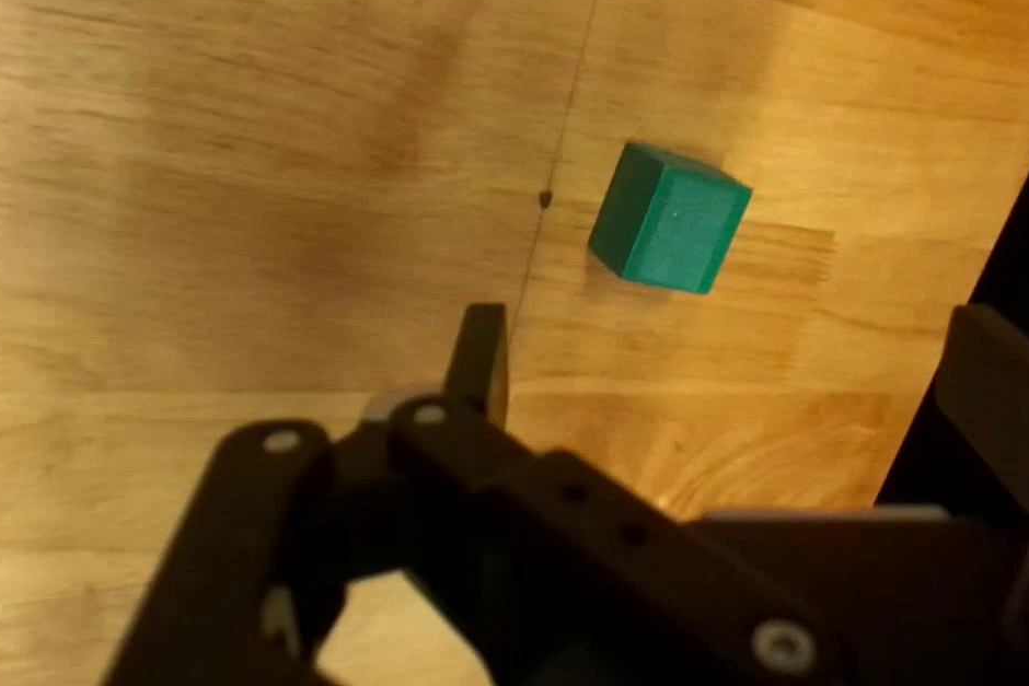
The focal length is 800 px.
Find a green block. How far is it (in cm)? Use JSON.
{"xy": [673, 217], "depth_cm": 30.0}
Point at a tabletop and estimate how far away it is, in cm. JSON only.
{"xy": [263, 118], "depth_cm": 25.6}
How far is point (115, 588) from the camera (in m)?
0.30
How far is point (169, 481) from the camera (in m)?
0.29
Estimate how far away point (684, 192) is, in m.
0.30
